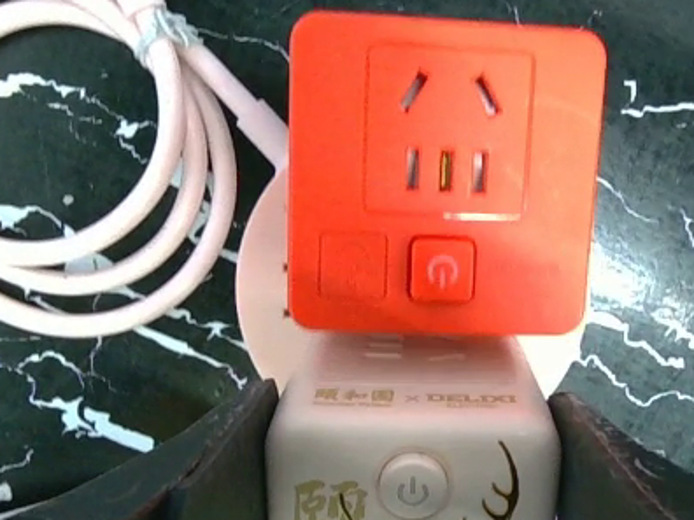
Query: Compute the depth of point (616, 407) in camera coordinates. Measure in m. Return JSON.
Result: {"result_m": 0.224}
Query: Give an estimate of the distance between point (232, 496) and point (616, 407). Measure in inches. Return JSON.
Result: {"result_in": 6.2}
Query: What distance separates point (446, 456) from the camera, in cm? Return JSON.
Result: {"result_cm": 12.0}
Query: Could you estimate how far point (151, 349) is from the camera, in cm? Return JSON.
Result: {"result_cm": 22.5}
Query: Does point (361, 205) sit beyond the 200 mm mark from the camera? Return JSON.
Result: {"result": false}
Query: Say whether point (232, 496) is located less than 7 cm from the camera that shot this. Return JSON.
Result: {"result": false}
